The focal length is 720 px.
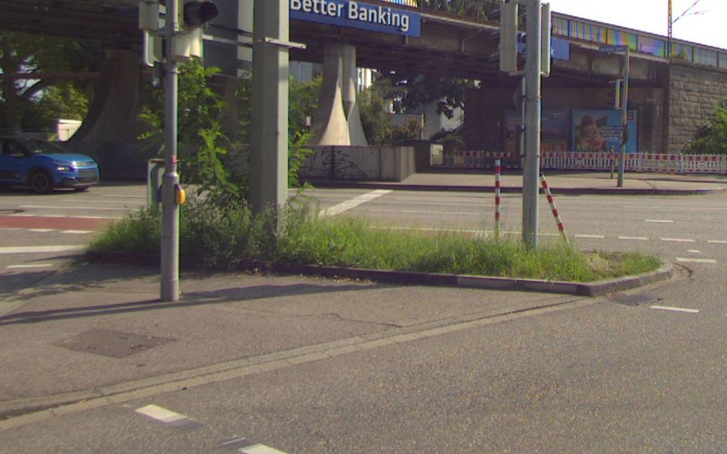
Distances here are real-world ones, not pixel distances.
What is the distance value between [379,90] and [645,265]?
1668 inches

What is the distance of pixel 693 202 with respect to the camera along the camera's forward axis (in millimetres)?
16919

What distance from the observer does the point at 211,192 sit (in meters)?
8.57

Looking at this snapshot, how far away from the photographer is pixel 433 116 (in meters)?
64.0

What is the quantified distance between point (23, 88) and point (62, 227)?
4864 centimetres

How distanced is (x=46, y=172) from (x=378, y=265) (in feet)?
47.1

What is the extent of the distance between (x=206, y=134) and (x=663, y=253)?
5.71m

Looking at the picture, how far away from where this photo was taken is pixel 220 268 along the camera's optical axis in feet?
28.4

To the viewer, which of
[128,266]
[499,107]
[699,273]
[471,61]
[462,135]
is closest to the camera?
[699,273]

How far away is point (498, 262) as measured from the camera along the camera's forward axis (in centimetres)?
805

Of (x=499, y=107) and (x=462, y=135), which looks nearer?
(x=499, y=107)

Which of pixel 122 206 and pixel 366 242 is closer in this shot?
pixel 366 242

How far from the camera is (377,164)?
22469mm

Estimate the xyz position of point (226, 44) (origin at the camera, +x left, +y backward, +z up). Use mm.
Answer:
(1706, -8971, 2196)

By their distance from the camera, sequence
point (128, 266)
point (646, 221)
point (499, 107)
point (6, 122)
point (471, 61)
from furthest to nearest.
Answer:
point (6, 122) > point (499, 107) > point (471, 61) > point (646, 221) > point (128, 266)

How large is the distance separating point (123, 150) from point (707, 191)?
1898 centimetres

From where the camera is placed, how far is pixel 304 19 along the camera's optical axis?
84.3 feet

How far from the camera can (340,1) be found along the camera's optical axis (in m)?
24.9

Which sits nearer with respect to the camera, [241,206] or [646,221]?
[241,206]

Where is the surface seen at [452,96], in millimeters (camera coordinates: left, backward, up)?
(-6813, -53709, 9518)

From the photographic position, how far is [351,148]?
22.6m

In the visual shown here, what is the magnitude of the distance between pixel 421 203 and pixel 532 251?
8.28m

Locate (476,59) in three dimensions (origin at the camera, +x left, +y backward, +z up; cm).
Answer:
(-543, -3351, 772)
